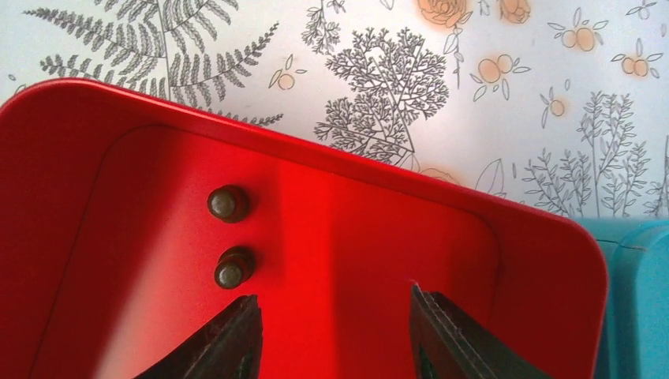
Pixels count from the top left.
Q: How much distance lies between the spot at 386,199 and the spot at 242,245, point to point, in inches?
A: 2.7in
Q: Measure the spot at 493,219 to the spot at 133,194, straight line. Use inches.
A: 6.1in
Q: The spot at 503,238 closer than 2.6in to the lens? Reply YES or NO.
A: NO
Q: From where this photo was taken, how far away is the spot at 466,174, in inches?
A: 6.5in
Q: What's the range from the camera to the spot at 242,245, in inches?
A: 5.7in
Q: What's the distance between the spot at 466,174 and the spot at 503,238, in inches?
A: 1.4in
